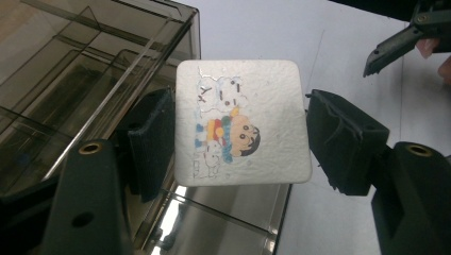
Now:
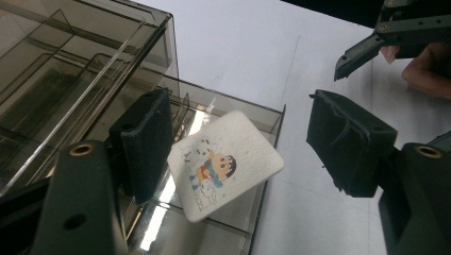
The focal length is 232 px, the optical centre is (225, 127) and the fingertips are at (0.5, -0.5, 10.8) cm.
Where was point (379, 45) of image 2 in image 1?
[416, 37]
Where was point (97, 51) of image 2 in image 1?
[122, 47]
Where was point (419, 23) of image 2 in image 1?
out of view
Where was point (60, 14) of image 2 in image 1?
[88, 11]
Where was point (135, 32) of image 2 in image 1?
[161, 28]
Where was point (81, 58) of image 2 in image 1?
[107, 55]
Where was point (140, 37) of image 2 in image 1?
[167, 33]
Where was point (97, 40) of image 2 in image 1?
[122, 37]
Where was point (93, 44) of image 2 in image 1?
[118, 40]
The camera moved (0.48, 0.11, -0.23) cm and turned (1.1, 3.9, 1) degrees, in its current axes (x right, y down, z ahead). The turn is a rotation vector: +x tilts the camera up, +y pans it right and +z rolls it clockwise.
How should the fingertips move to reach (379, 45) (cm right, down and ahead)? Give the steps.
Same point in image 1: (416, 37)
Lens distortion: small
Without the rotation = (416, 37) rotated by (-1.1, -3.9, -1) degrees = (388, 43)
Disparity in x = 388 - 379 = 9 px, too small to triangulate
Estimated depth ≈ 18.0 cm
Right of the camera ≈ 12.1 cm
Down from the camera ≈ -6.5 cm
From the fingertips = (right, down, depth) - fingertips = (12.1, -6.5, 18.0) - (0.5, -0.5, 10.8) = (11.6, -6.0, 7.2) cm
If I closed now, would that point be between the fingertips? no
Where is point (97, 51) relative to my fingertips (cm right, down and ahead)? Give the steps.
Same point in image 1: (122, 47)
Lens distortion: small
Without the rotation = (122, 47) rotated by (-1.1, -3.9, -1) degrees = (102, 51)
Disparity in x = 102 - 97 = 5 px, too small to triangulate
Estimated depth ≈ 15.5 cm
Right of the camera ≈ -8.7 cm
Down from the camera ≈ -5.2 cm
From the fingertips = (right, down, depth) - fingertips = (-8.7, -5.2, 15.5) - (0.5, -0.5, 10.8) = (-9.2, -4.7, 4.7) cm
If I closed now, would that point be between the fingertips? no
